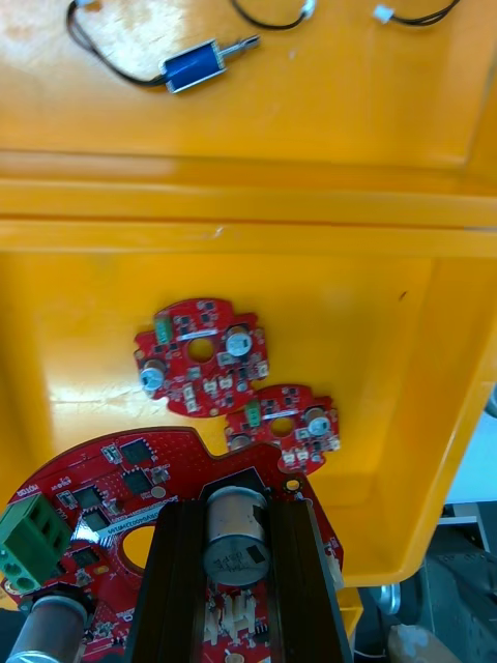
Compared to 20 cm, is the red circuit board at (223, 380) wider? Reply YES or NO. NO
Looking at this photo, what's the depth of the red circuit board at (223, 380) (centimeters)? Approximately 29.0 cm
